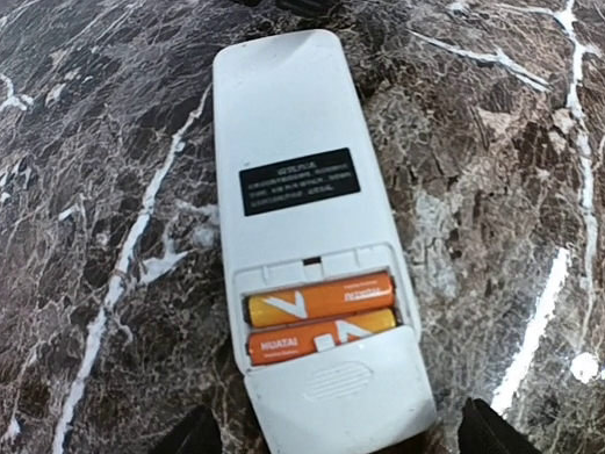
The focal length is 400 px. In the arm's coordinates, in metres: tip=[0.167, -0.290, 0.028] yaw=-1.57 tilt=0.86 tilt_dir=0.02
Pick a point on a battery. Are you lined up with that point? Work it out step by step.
Battery: at (368, 293)
Where the gripper would land if lowered vertically: (341, 423)
Error right in the image ≈ 0.009 m
Error up in the image ≈ 0.038 m
Image right, in the arm's axes = (cos(yaw), sin(yaw)) = (cos(-1.57), sin(-1.57)) = (0.001, -1.000)
Image up, in the arm's axes = (-sin(yaw), cos(yaw)) = (1.000, 0.001)
Move = error right · image right + error up · image up = 0.009 · (0.001, -1.000) + 0.038 · (1.000, 0.001) = (0.038, -0.009) m
Target = tip + move = (0.167, -0.290) + (0.038, -0.009) = (0.205, -0.299) m
Length of the move = √(0.038² + (-0.009)²) = 0.039 m
Lined up (within 0.02 m)? 0.039 ≥ 0.02, so no
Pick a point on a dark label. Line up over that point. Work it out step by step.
Dark label: at (322, 177)
Where the gripper would land if lowered vertically: (341, 423)
Error right in the image ≈ -0.005 m
Error up in the image ≈ 0.074 m
Image right, in the arm's axes = (cos(yaw), sin(yaw)) = (cos(-1.57), sin(-1.57)) = (0.001, -1.000)
Image up, in the arm's axes = (-sin(yaw), cos(yaw)) = (1.000, 0.001)
Move = error right · image right + error up · image up = -0.005 · (0.001, -1.000) + 0.074 · (1.000, 0.001) = (0.074, 0.005) m
Target = tip + move = (0.167, -0.290) + (0.074, 0.005) = (0.241, -0.285) m
Length of the move = √(0.074² + 0.005²) = 0.074 m
Lined up already (within 0.02 m)? 0.074 ≥ 0.02, so no
